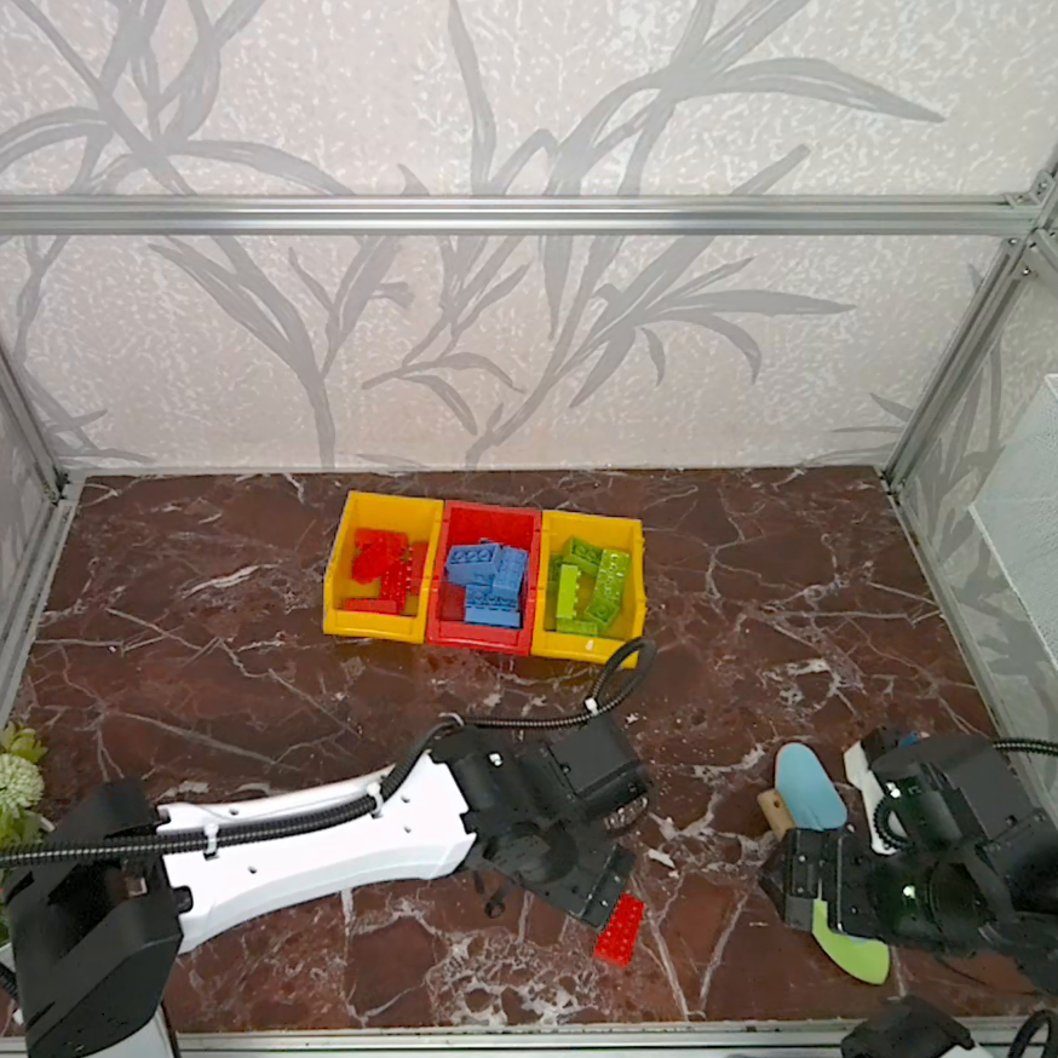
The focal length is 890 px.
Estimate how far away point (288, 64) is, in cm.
86.2
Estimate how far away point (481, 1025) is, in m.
0.803
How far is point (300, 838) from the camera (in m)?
0.476
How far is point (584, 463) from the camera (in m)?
1.260
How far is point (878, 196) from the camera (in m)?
0.971
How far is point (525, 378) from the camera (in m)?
1.161
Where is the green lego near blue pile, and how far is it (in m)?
(611, 575), 1.090 m
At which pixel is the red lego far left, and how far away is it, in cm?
(403, 581), 108.5 cm
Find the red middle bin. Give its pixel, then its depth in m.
(463, 523), 1.112 m
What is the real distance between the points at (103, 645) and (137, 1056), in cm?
57.2
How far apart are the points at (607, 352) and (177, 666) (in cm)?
65.3
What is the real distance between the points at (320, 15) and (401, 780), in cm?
71.2
